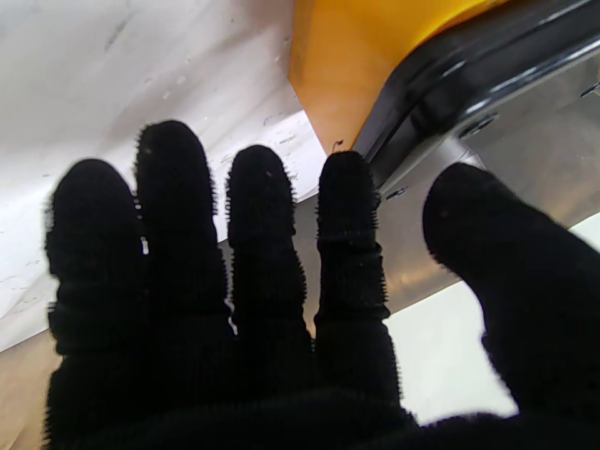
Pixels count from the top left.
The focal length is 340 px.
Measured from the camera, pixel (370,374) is 0.088 m away.
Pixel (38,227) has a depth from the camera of 0.188 m.
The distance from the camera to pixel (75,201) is 0.063 m.
